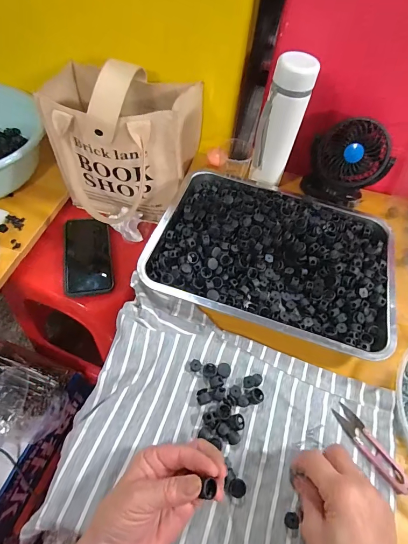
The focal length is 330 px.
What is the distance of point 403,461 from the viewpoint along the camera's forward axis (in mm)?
371

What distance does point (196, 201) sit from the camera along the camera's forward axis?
546mm

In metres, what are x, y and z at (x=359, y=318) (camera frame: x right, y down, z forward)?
(0.204, 0.060, 0.431)

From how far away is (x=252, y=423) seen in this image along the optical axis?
38.1cm

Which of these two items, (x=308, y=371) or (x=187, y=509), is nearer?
(x=187, y=509)

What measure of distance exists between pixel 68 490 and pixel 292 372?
0.28m

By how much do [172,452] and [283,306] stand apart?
24.1 cm

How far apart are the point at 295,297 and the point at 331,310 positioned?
0.05 m

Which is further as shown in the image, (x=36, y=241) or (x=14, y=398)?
(x=14, y=398)

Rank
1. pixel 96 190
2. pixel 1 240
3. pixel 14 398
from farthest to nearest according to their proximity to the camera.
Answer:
1. pixel 14 398
2. pixel 96 190
3. pixel 1 240

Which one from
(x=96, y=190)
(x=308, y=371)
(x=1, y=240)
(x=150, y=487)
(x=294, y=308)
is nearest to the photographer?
(x=150, y=487)

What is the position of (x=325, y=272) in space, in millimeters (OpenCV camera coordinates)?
(170, 1, 457)

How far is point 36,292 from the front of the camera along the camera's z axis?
581 mm

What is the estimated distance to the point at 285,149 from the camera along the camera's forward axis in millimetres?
542

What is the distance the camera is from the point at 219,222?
477mm

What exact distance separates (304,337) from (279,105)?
332 mm

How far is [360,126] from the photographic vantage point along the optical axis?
0.50 m

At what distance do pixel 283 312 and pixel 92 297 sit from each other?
0.32 meters

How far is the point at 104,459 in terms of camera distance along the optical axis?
1.160 ft

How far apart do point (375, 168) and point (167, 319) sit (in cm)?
40.7

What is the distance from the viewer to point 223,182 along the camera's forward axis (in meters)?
0.58

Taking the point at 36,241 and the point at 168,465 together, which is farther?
the point at 36,241

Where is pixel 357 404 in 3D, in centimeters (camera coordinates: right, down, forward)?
(18.6, 16.1, 39.8)
